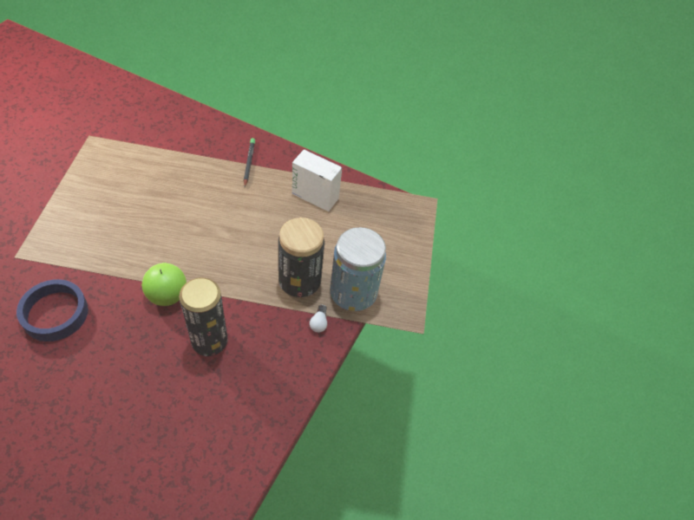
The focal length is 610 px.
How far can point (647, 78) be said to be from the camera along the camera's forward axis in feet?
8.14

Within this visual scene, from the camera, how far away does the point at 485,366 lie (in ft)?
5.41

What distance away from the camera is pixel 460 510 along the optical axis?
4.670 ft

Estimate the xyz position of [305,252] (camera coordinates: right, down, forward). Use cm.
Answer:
(-5.8, -1.0, 85.5)

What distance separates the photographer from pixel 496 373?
5.375 ft

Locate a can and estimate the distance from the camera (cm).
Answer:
(204,315), 78.5 cm

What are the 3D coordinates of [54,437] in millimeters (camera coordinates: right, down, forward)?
(-385, 233, 796)

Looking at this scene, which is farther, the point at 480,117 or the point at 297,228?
the point at 480,117

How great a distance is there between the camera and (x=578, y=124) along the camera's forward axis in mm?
2274

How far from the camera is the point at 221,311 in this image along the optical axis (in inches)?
32.06

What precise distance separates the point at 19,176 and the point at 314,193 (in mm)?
512

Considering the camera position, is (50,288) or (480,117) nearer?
(50,288)

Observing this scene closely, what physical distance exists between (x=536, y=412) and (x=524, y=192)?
78.2 centimetres

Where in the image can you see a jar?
[300, 256]

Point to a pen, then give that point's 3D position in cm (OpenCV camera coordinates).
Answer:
(249, 161), at (-17.8, -17.9, 110.2)

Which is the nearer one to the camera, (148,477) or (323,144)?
(148,477)

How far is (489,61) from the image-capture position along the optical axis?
8.060ft

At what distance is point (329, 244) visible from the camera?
101.8 cm

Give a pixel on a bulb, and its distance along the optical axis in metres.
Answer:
[319, 320], 0.902 metres

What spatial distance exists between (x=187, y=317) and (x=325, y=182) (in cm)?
34.0

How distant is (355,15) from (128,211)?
1.86 metres
